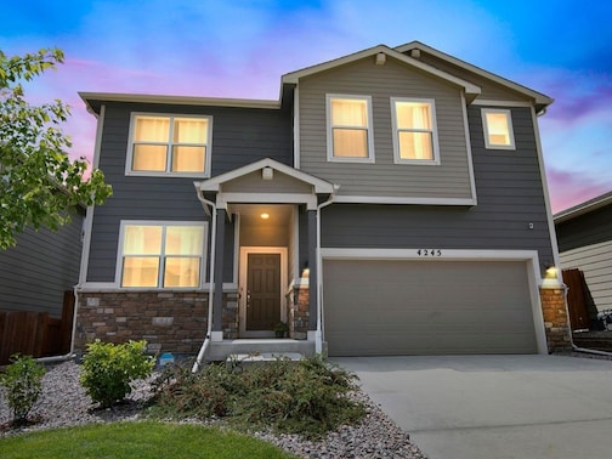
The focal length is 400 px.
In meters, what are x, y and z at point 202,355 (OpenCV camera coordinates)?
(-1.77, 2.15, 6.70)

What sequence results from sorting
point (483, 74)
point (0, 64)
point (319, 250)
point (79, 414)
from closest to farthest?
point (0, 64), point (79, 414), point (319, 250), point (483, 74)

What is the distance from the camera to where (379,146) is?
930 cm

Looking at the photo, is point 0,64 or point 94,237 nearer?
point 0,64

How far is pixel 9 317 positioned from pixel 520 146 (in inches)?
507

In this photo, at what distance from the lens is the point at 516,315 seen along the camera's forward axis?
9.12 m

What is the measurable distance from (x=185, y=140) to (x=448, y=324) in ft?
24.6

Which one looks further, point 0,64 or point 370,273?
point 370,273

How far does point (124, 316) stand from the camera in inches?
331

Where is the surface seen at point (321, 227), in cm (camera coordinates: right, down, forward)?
(33, -4, 883)

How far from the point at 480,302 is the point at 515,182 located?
10.4ft

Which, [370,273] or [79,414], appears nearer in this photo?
[79,414]

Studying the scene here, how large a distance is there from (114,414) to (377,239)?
6.11 m

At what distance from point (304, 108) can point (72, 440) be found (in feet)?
25.2

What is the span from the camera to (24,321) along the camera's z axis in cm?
909

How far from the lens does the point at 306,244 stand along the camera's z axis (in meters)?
8.43

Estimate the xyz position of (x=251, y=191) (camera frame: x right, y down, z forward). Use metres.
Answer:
(-1.06, -0.74, 7.75)

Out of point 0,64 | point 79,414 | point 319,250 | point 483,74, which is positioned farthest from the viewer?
point 483,74

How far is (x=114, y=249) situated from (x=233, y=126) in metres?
4.00

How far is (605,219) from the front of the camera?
11.7 meters

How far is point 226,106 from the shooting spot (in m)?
9.82

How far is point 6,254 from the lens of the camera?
31.4 ft

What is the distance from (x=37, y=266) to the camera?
10.6 m
